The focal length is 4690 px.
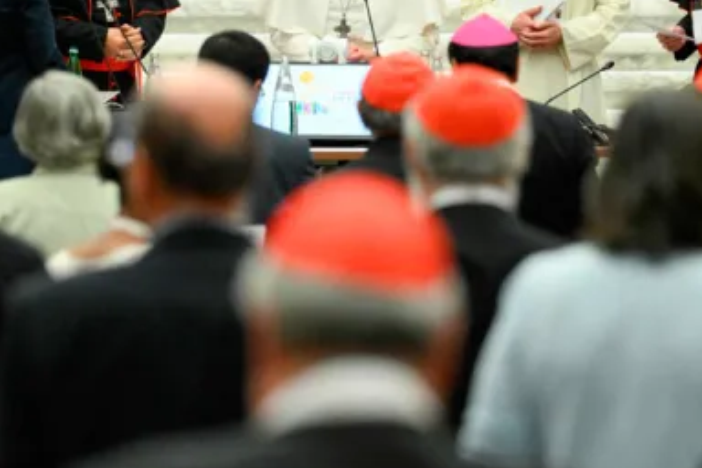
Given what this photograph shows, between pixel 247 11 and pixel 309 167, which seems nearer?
pixel 309 167

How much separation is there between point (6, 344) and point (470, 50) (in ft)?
23.9

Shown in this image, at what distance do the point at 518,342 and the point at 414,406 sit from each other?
2363 mm

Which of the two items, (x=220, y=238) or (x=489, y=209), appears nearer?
(x=220, y=238)

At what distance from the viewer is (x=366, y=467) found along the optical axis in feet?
15.1

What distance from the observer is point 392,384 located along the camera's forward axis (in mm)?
4619

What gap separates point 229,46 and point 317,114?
3620 mm

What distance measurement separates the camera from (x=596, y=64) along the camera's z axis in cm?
2121

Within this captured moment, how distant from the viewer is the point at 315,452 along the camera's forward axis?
4.59m

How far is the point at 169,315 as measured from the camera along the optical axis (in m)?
6.69

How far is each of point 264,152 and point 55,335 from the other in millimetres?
6774

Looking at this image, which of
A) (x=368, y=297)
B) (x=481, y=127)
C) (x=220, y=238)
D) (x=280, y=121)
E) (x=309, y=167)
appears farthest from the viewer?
(x=280, y=121)

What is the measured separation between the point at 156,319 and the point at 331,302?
2.12 m

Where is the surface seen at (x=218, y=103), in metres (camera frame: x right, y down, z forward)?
(-0.18, -0.18, 6.38)

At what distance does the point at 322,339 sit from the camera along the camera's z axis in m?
4.60

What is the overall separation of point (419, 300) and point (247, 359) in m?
2.13

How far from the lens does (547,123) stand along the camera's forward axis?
13.2m

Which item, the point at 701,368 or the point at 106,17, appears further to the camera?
the point at 106,17

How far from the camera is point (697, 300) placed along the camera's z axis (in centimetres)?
700

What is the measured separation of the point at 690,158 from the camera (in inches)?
282

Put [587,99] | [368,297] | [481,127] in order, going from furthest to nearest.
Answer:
[587,99] > [481,127] > [368,297]

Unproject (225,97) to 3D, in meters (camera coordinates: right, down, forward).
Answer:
(-0.17, -0.19, 6.40)

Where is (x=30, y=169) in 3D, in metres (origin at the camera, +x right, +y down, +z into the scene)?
(-1.23, -0.25, 17.92)
